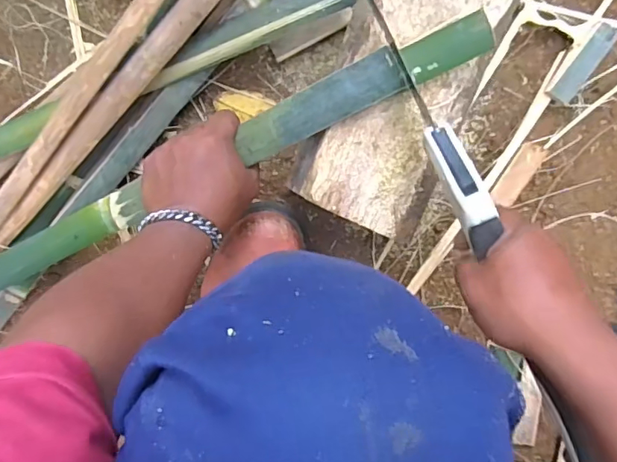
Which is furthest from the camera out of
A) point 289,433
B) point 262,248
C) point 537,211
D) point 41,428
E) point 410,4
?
point 537,211

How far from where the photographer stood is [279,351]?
0.567ft

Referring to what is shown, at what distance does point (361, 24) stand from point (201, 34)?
0.179 metres

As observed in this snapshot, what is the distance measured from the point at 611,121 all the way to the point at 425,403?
0.521 m

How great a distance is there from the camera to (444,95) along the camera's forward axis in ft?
1.487

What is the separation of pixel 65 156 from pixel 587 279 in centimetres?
58.0

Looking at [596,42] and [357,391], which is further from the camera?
[596,42]

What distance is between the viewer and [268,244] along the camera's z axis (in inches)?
20.92

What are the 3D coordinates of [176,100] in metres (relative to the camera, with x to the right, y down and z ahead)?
(-0.148, -0.146, 0.552)

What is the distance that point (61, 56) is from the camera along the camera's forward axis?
1.850 feet

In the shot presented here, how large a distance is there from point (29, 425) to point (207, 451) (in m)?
0.086

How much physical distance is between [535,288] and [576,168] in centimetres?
26.9

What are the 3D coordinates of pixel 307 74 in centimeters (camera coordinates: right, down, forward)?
(-0.3, -17.8, 58.1)

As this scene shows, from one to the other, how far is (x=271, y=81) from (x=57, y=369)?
428 millimetres

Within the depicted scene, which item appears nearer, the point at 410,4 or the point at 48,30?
the point at 410,4

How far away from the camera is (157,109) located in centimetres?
55.3

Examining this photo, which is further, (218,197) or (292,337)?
(218,197)

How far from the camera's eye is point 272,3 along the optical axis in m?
0.520

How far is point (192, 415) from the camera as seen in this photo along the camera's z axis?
175 millimetres

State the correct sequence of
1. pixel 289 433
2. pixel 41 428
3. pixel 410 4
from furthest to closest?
pixel 410 4 > pixel 41 428 > pixel 289 433

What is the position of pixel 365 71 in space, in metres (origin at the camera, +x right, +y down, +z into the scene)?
(0.044, -0.131, 0.428)

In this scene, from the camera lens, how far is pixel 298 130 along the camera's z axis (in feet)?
1.460

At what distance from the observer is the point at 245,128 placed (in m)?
0.453
